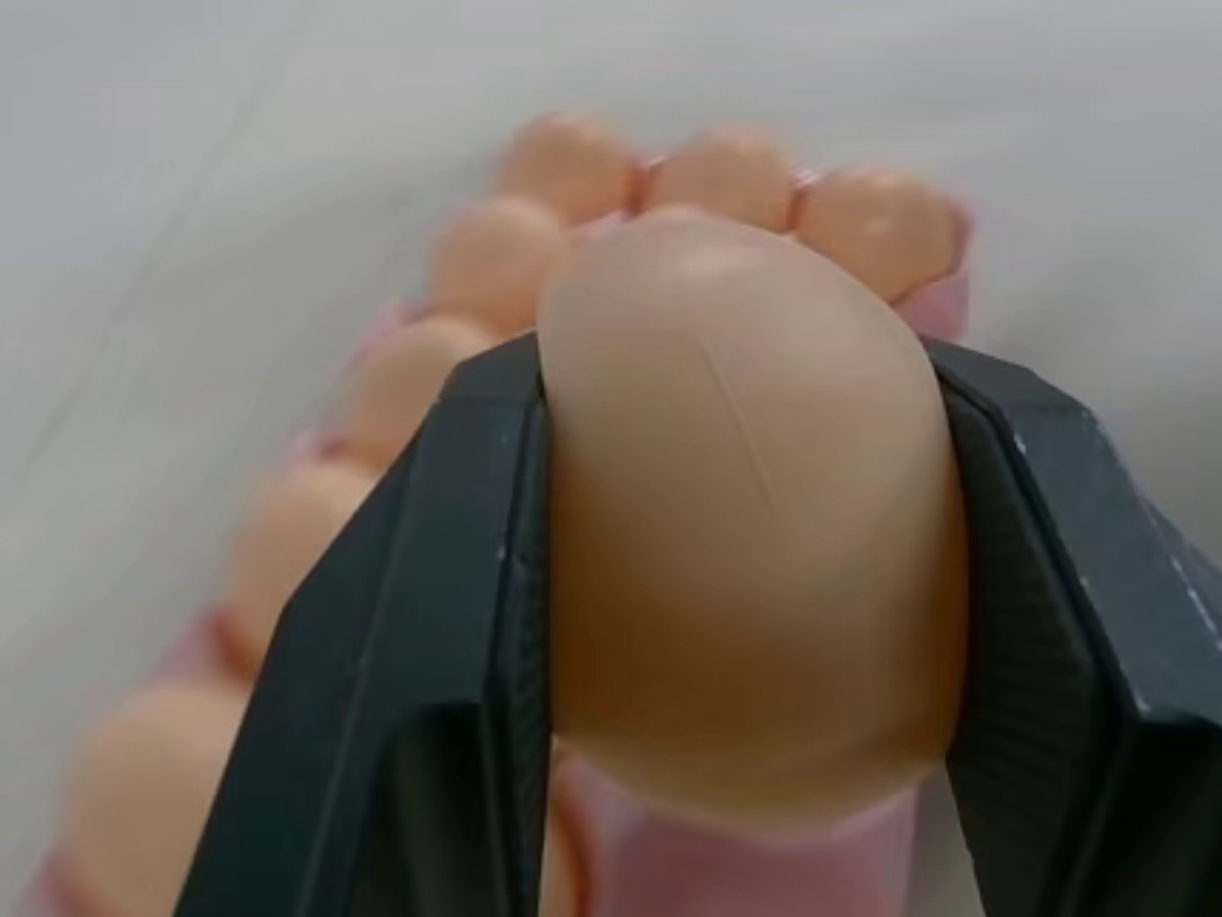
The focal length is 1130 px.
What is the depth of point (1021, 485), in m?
0.076
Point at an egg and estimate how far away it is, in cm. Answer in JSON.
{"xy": [753, 479], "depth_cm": 7.7}
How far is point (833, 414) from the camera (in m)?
0.080
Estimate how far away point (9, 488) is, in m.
0.294
